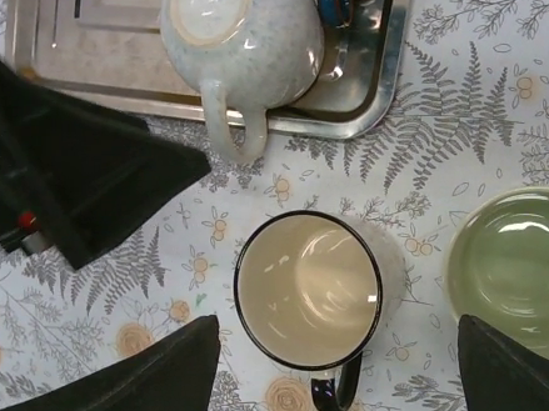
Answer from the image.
If you pan a magnifier downward starting at the photo's top edge, which of the dark handle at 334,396 or the pale green mug does it pass over first? the pale green mug
On a mirror-reversed display of this view, which side of the dark handle would the pale green mug show up on, right or left? left
Which way must the camera pan, right or left, for the metal tray at 81,36 to arrive at the middle of the frame? left
If a vertical line is drawn on the image halfway between the pale green mug and the dark handle, is the dark handle to its right or left? left
